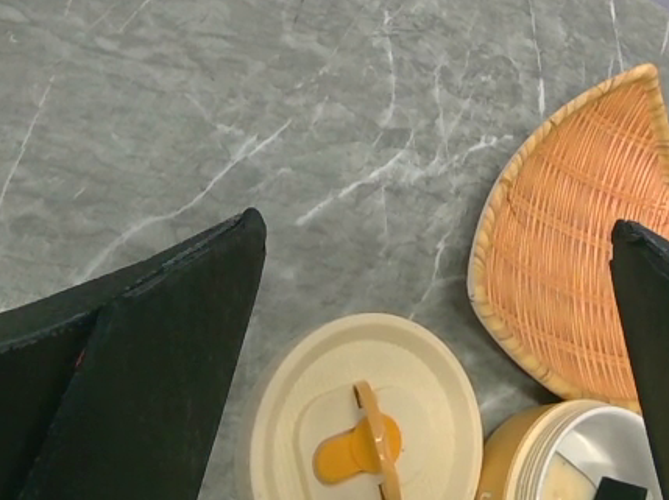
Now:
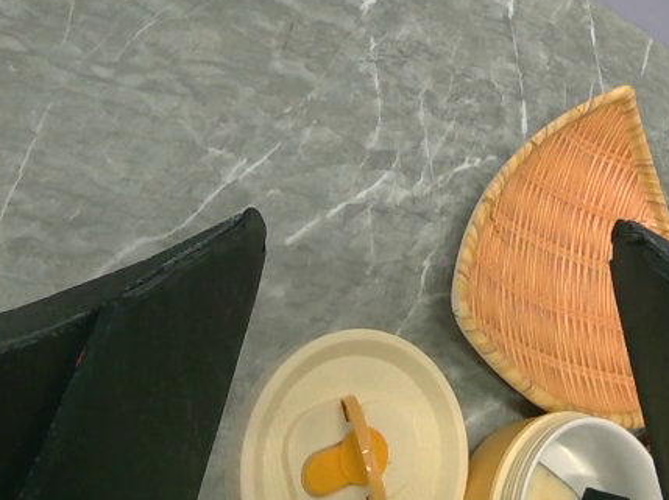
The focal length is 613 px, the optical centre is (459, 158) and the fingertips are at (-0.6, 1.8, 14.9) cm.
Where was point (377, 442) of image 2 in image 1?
[391, 430]
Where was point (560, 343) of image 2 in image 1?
[577, 328]
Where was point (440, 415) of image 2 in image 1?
[454, 402]
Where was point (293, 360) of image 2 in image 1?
[305, 345]
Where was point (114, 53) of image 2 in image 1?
[119, 25]
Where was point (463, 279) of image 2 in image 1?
[479, 263]
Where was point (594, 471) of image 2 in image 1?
[611, 460]
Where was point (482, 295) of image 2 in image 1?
[498, 278]
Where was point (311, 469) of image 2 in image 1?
[322, 456]
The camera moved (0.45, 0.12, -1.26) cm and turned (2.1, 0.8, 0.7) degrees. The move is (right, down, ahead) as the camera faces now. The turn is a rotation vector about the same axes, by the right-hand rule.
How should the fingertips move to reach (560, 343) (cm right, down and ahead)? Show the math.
Match in image 1: (577, 328)
Lens distortion: small, but the shift is too small to rely on once the turn is undone
Depth by eye ≈ 38.8 cm
Right of the camera = (x − centre x) × depth ÷ focal length = (560 − 459) × 38.8 ÷ 613 = 6.4 cm
Down from the camera = (y − centre y) × depth ÷ focal length = (343 − 158) × 38.8 ÷ 613 = 11.7 cm
From the fingertips = (right, down, depth) − fingertips = (6.4, 11.7, 38.8) − (-0.6, 1.8, 14.9) = (7.0, 9.9, 23.9) cm
Is that point where the fingertips would close? no
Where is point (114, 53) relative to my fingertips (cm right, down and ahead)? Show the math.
Match in image 1: (119, 25)
Lens distortion: small
Corrected for the turn = (119, 25) rotated by (-2.1, -0.8, -0.7) degrees = (109, 52)
Disparity in x = 109 − 114 = -5 px, too small to triangulate
Depth by eye ≈ 30.8 cm
Right of the camera ≈ -17.5 cm
Down from the camera ≈ -5.3 cm
From the fingertips = (right, down, depth) − fingertips = (-17.5, -5.3, 30.8) − (-0.6, 1.8, 14.9) = (-16.9, -7.1, 15.9) cm
Is that point where the fingertips would close? no
